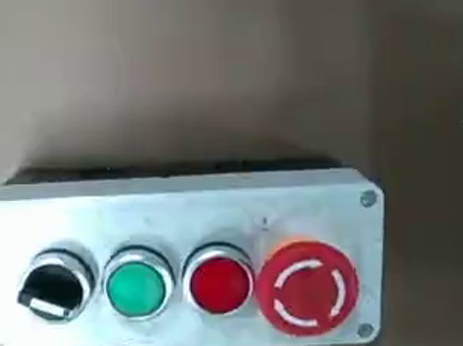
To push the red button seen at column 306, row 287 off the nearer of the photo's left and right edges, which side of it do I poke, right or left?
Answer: left
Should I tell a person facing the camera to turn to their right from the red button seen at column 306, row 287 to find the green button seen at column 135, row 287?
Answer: yes
